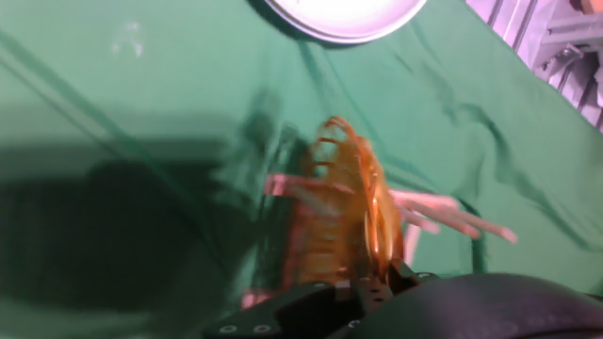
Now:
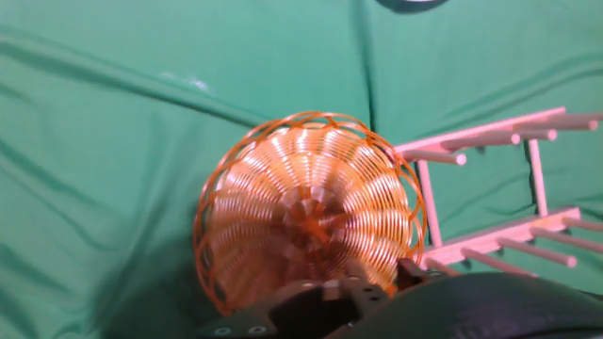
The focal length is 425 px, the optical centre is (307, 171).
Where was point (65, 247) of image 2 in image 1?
out of view
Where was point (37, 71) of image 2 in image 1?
out of view
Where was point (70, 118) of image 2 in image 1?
out of view
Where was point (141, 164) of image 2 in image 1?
out of view
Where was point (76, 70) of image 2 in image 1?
out of view
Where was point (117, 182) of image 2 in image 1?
out of view
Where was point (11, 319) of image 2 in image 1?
out of view
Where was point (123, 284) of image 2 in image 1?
out of view
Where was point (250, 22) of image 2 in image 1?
out of view
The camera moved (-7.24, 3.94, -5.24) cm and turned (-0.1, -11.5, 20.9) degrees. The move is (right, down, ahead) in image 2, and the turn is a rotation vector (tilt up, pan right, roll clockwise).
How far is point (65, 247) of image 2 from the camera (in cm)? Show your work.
Match in image 1: out of view, so can't triangulate
Depth by eye: about 36.8 cm
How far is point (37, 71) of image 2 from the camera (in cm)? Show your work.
Match in image 1: out of view, so can't triangulate
Depth by eye: about 35.0 cm
